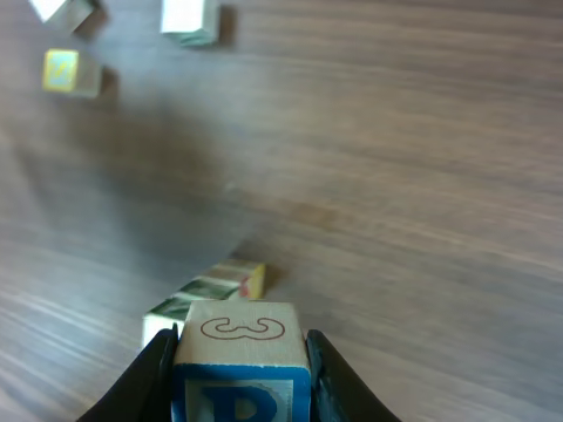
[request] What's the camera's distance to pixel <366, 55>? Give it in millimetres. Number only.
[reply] 265
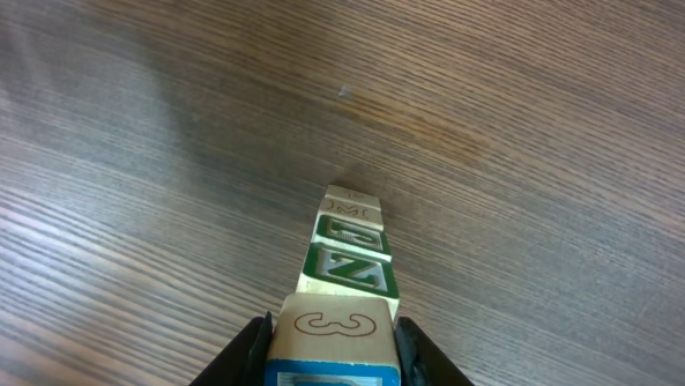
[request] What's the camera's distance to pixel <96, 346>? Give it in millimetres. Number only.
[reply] 251
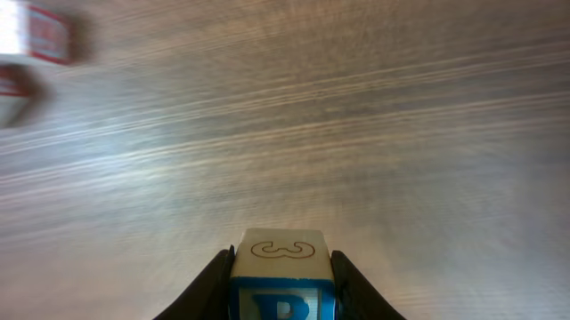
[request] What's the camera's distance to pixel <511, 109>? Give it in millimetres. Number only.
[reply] 167
